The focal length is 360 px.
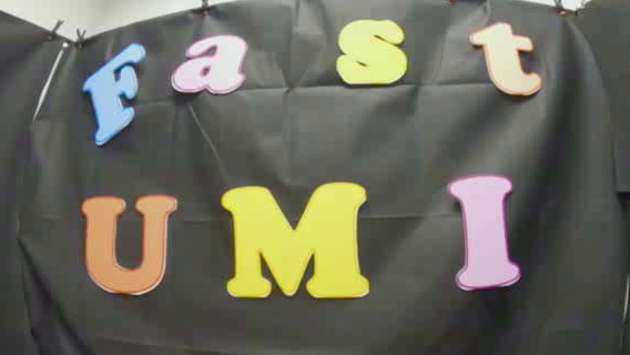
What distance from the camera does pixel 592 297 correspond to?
0.623 meters

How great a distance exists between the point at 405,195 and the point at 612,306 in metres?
0.645

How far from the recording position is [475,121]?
2.587 ft

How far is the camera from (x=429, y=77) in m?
0.837

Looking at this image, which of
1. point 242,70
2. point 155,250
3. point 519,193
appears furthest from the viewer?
point 242,70

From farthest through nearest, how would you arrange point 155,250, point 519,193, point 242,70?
point 242,70
point 155,250
point 519,193

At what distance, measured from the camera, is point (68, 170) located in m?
0.893

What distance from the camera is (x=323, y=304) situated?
0.741 m

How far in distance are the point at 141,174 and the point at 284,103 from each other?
426mm

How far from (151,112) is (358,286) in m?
0.753

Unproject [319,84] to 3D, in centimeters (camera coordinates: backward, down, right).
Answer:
(-86.8, -26.6, 0.7)

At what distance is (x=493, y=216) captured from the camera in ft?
2.400

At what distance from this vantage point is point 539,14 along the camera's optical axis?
32.72 inches

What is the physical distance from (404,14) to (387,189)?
58.1cm

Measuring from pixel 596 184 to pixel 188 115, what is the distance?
105.8 cm

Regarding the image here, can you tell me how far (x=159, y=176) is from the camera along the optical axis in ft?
2.818

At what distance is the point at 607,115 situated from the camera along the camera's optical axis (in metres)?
0.713

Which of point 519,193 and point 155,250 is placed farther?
point 155,250

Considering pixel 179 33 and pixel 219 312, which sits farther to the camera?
pixel 179 33

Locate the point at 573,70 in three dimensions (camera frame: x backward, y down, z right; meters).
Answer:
(-0.762, -0.376, 0.698)

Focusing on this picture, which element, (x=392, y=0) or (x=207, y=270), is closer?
(x=207, y=270)

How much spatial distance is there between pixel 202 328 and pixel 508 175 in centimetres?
83.8

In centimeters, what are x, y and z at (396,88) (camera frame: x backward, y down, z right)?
(-83.9, -25.5, 19.3)
